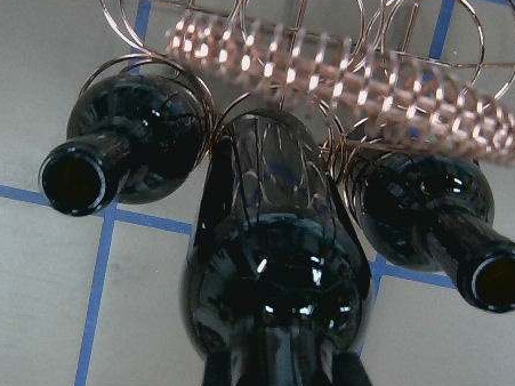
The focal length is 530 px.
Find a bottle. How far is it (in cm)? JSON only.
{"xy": [137, 131], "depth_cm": 24.1}
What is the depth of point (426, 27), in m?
0.422
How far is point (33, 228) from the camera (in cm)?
45.7
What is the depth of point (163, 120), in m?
0.265
